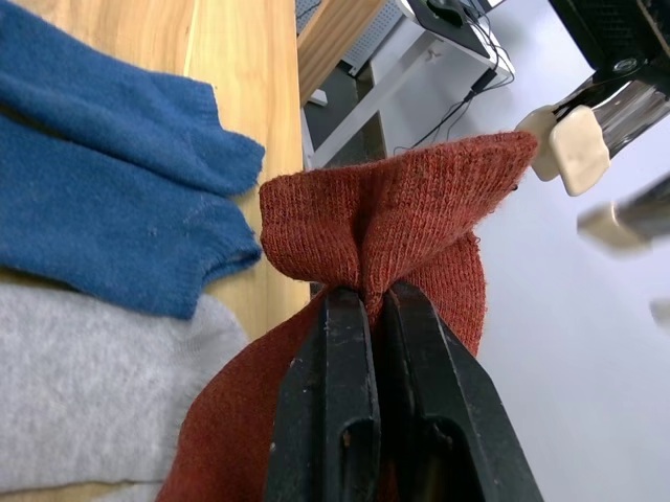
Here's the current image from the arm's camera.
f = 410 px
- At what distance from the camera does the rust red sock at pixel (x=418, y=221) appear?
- ~9.0 centimetres
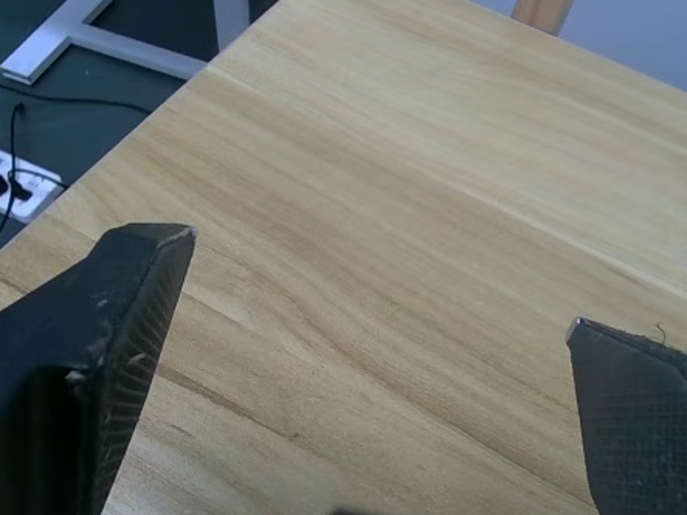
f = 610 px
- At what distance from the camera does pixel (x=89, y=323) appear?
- ~6.5 centimetres
